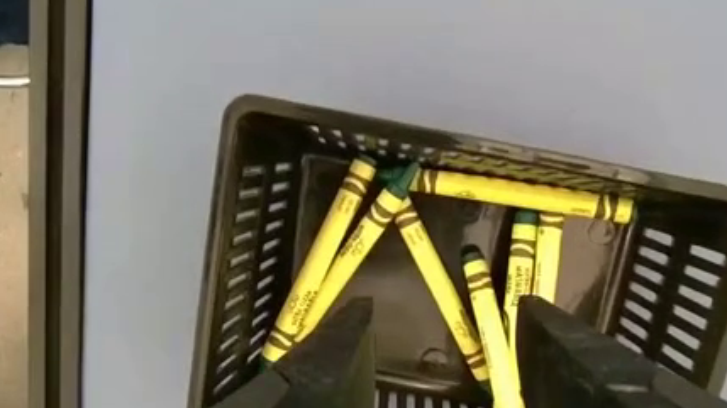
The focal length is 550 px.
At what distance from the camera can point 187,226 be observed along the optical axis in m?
0.211

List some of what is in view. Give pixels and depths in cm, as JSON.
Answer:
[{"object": "black tray", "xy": [246, 249], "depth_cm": 17.2}]

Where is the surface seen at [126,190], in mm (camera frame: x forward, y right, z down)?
(211, -88, -5)

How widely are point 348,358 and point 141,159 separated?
16.1cm

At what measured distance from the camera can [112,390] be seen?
0.223 m

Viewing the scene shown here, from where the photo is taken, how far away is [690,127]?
0.638ft

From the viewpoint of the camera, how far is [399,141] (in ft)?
0.491

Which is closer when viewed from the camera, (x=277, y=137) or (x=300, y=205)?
(x=277, y=137)

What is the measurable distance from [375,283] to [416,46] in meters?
0.088

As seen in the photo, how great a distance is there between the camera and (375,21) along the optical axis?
0.646 ft

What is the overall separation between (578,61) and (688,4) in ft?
0.142

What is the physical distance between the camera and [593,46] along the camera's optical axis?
0.193 metres

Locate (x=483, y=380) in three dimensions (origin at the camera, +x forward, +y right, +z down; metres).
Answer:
(0.200, 0.045, 0.066)

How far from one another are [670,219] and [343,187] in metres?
0.112

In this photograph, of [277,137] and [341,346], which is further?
[277,137]

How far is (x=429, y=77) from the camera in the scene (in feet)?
0.650

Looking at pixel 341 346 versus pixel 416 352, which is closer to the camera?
pixel 341 346

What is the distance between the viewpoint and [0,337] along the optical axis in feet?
3.824
